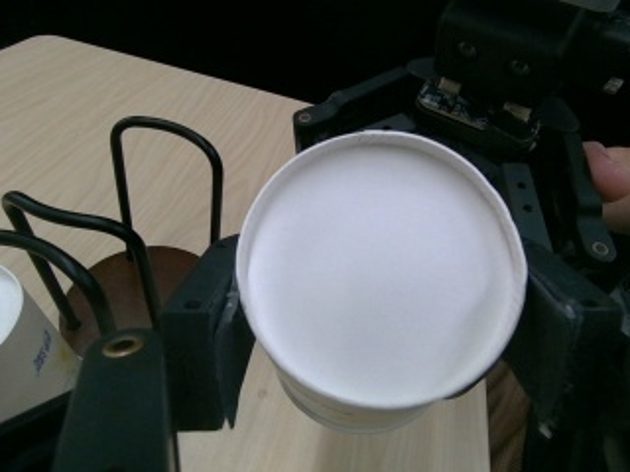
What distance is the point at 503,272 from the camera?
3.05 inches

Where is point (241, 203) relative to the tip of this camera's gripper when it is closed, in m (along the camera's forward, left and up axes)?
(0.289, 0.083, 0.038)

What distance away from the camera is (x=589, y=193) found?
146 millimetres

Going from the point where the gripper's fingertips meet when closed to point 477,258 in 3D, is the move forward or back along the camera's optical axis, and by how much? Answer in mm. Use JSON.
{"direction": "back", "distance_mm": 34}

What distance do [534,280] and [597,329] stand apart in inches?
0.58

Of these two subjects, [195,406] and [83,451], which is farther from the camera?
[195,406]

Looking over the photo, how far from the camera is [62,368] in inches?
6.63

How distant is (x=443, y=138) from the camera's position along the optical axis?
171 mm

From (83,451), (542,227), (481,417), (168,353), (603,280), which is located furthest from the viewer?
(603,280)

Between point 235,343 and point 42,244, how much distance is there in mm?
131

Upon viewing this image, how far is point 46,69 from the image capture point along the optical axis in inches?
20.41

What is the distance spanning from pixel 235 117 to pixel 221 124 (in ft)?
0.082

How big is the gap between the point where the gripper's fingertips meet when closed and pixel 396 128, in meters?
0.076

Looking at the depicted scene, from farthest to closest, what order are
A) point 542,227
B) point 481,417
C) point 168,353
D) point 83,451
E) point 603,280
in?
point 603,280 → point 481,417 → point 542,227 → point 168,353 → point 83,451

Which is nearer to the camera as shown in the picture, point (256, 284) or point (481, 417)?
point (256, 284)

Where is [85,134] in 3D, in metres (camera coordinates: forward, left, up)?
(0.441, 0.233, 0.103)

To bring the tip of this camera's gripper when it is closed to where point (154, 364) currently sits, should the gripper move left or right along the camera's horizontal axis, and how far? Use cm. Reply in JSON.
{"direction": "left", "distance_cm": 3.8}

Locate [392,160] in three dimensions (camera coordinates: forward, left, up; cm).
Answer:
(8.4, -1.5, 1.5)

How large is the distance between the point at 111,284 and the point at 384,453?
0.215m

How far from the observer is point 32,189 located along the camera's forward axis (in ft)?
1.227

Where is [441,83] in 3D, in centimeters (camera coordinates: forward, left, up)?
(17.1, -5.1, 6.2)

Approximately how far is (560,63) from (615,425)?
119 millimetres

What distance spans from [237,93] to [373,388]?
21.13 inches

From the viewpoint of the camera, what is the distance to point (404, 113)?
0.187 m

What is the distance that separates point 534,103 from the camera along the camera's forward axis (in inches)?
6.05

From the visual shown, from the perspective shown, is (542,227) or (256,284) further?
(542,227)

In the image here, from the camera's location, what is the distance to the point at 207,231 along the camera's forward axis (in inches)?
14.63
